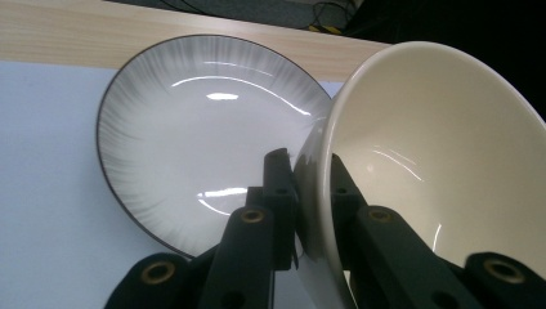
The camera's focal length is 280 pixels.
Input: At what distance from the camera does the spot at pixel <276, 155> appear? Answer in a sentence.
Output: Relative to the camera, the spot at pixel <276, 155> sits at a depth of 111 millimetres.
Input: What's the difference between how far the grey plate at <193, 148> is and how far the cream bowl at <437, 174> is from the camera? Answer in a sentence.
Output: The camera's distance to the grey plate at <193, 148> is greater than its distance to the cream bowl at <437, 174> by 71 millimetres.
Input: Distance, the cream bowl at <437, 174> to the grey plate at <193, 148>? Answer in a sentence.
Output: The distance from the cream bowl at <437, 174> to the grey plate at <193, 148> is 153 millimetres.
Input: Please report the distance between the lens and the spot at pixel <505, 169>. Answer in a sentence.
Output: Looking through the camera, the spot at pixel <505, 169> is about 106 millimetres away.
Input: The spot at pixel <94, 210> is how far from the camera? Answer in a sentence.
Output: The spot at pixel <94, 210> is at a depth of 166 millimetres.
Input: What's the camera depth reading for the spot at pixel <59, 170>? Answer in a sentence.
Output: From the lens, the spot at pixel <59, 170> is about 168 millimetres away.
